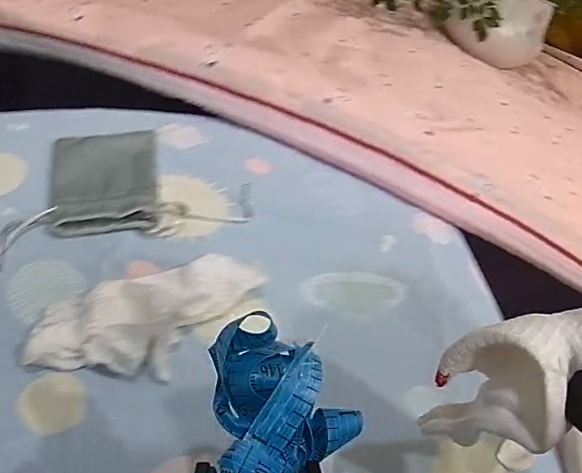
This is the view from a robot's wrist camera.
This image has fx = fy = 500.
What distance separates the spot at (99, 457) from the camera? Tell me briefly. Maybe 19.7 centimeters.
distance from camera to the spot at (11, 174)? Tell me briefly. About 30.8 centimeters.
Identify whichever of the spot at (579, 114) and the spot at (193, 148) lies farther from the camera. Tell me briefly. That would be the spot at (579, 114).
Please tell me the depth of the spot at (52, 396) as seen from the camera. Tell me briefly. The camera is 21.1 centimeters from the spot at (52, 396).
